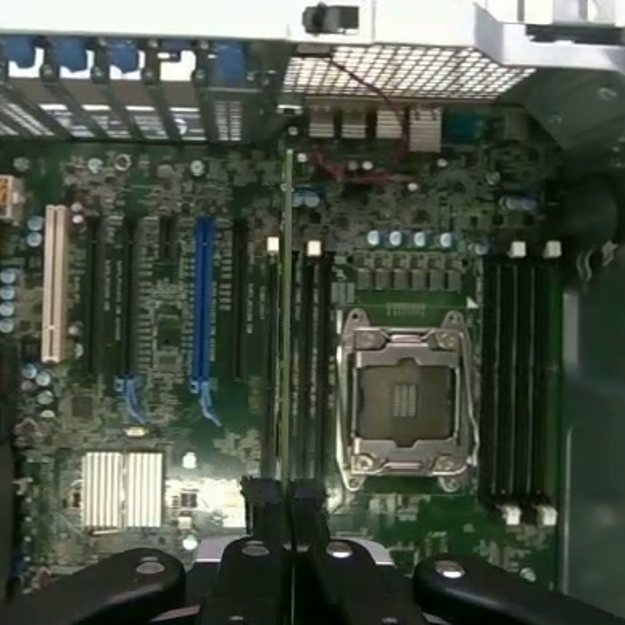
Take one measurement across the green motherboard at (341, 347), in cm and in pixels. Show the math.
Actual span ≈ 30.7 cm
Opposite edges: (20, 352), (558, 345)
Span in pixels = sqrt((558 - 20)^2 + (352 - 345)^2) = 538 px
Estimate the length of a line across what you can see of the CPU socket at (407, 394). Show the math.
Actual span ≈ 8.2 cm
Opposite edges: (407, 329), (407, 474)
Span in pixels = 474 - 329 = 145 px
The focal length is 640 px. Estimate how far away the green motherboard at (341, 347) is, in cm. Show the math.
Distance from the camera = focal length * actual span / span in pixels = 640 * 30.7 / 538 = 36.5 cm
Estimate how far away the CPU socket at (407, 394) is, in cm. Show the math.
Distance from the camera = focal length * actual span / span in pixels = 640 * 8.2 / 145 = 36.2 cm
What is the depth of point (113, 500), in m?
0.349
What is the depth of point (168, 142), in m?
0.363
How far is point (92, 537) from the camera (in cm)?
35.6
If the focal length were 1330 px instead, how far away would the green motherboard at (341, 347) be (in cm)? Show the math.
Distance from the camera = focal length * actual span / span in pixels = 1330 * 30.7 / 538 = 75.9 cm
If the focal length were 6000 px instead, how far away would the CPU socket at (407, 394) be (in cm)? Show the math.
Distance from the camera = focal length * actual span / span in pixels = 6000 * 8.2 / 145 = 339.3 cm
